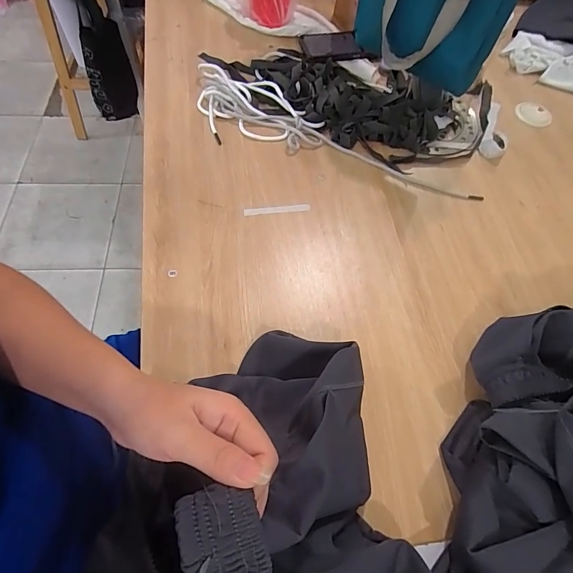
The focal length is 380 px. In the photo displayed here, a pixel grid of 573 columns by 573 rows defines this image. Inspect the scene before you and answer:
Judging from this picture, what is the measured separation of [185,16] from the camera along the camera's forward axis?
0.805m

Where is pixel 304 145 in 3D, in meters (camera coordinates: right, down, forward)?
(0.029, -0.233, 0.619)

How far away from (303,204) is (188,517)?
44.2 centimetres

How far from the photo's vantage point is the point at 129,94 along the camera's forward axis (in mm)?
1233

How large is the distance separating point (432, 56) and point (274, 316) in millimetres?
403

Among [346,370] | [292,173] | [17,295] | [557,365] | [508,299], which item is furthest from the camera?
[292,173]

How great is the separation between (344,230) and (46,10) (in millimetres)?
1520

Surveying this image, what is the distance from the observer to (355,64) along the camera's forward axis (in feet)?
2.353

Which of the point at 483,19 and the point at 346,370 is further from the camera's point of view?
the point at 483,19

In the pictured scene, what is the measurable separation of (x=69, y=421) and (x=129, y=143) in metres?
1.538

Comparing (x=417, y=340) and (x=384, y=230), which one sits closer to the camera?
(x=417, y=340)

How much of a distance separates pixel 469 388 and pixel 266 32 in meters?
0.754

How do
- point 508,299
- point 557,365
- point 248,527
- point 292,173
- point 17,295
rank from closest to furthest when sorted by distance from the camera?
point 248,527 → point 17,295 → point 557,365 → point 508,299 → point 292,173

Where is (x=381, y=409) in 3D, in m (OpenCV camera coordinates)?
(0.108, 0.140, 0.429)

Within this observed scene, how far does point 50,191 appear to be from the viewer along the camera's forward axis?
1.480 meters

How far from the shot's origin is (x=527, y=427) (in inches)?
13.99

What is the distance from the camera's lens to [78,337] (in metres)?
0.292

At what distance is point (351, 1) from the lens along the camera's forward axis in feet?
2.581

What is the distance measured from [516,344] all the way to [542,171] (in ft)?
1.218

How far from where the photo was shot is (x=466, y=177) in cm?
60.9

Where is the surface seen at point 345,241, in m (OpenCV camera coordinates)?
(0.084, -0.064, 0.533)

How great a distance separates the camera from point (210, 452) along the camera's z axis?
0.216 m

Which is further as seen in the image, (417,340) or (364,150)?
(364,150)
